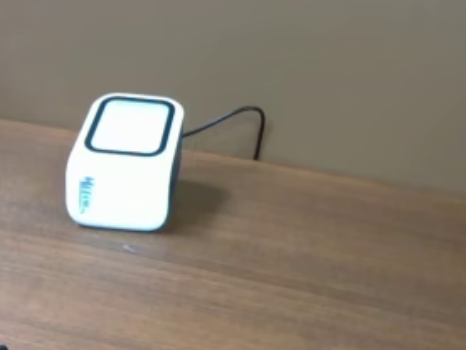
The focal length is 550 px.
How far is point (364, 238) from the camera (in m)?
0.51
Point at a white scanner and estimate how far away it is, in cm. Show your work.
Location: (125, 153)
Opposite edges: (71, 156), (178, 167)
Size in pixels = √((178 - 71)² + (167 - 156)²) = 108 px
Actual size ≈ 9.2 cm
Distance from the camera = focal length × actual size / size in pixels = 550 × 9.2 / 108 = 46.9 cm
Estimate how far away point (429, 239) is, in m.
0.52
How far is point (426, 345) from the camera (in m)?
0.39
